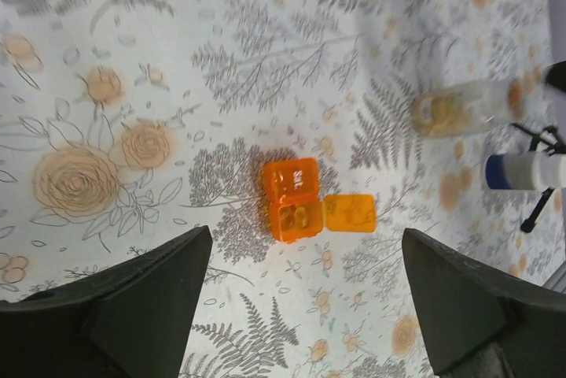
Operator: The bottle near (461,109) or the translucent orange hinged box near (290,176), farther from camera?
Robot: bottle
Operator: Not the length, the width: how wide is the bottle near (461,109) (mm)? Roughly is fine.
Robot: 48
